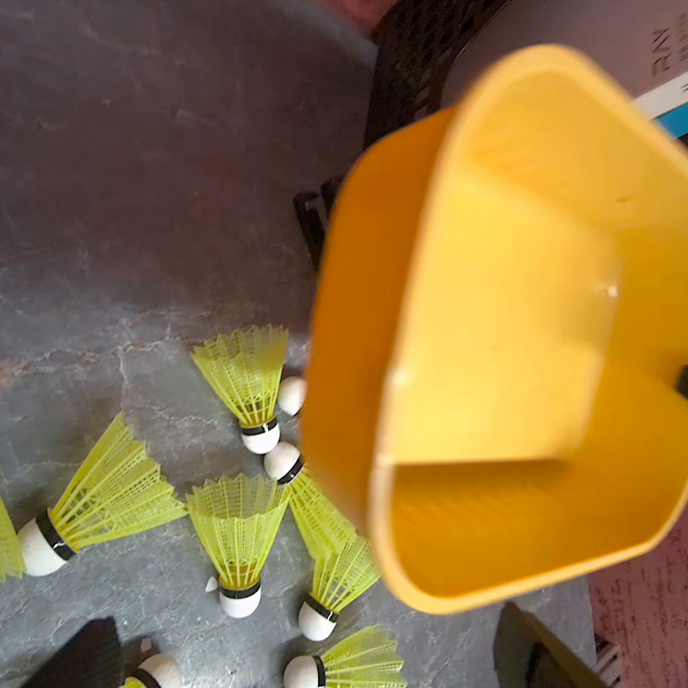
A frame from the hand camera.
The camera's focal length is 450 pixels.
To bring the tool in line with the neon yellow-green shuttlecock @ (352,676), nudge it right.
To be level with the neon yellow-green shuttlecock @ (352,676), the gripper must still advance 134 mm.
